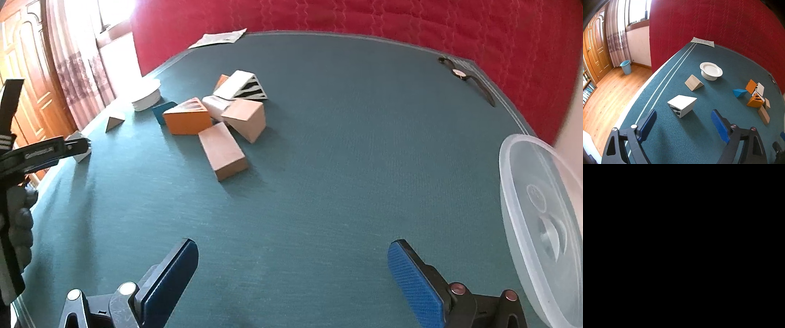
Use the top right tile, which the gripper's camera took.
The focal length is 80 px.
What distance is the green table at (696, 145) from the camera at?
Around 10.2 cm.
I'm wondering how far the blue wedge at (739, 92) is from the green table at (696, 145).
~15.1 cm
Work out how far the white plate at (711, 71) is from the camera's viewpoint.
The depth is 19.4 cm.
